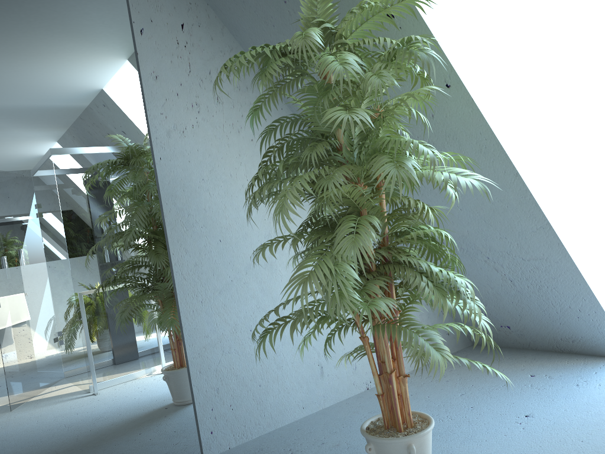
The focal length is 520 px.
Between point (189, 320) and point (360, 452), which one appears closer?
point (360, 452)

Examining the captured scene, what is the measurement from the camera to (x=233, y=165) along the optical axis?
2920 mm

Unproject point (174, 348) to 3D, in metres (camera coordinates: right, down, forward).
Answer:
(-0.64, 0.61, 2.63)

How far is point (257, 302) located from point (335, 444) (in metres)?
0.84

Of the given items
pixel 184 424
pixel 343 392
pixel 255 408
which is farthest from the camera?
pixel 343 392

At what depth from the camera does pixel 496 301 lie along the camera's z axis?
3413 millimetres

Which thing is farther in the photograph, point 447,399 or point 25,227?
point 447,399

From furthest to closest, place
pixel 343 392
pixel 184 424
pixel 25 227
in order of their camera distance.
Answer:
pixel 343 392, pixel 184 424, pixel 25 227

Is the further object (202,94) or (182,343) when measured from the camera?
(202,94)

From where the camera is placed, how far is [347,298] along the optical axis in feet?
5.32

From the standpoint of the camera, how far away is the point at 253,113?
84.7 inches

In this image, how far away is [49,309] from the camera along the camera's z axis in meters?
2.32

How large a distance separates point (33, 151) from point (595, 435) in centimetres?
273

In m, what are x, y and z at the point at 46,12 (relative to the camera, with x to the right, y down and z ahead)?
(-1.19, -1.00, 2.44)

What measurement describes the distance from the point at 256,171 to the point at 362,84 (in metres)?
1.28

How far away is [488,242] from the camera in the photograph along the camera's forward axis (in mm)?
3045

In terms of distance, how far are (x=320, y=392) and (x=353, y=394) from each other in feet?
0.85

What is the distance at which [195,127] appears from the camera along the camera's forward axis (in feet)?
9.21

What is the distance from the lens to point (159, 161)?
2669 millimetres

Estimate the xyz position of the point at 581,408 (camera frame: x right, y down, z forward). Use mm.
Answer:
(1335, 866, 2506)

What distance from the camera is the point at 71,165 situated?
2.44 metres

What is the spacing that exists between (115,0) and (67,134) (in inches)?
29.6

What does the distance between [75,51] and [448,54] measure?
1.75 m
